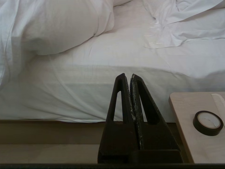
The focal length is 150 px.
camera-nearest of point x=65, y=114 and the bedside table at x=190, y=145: bedside table at x=190, y=145
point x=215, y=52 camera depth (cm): 44.5
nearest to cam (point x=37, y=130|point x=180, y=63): point x=180, y=63
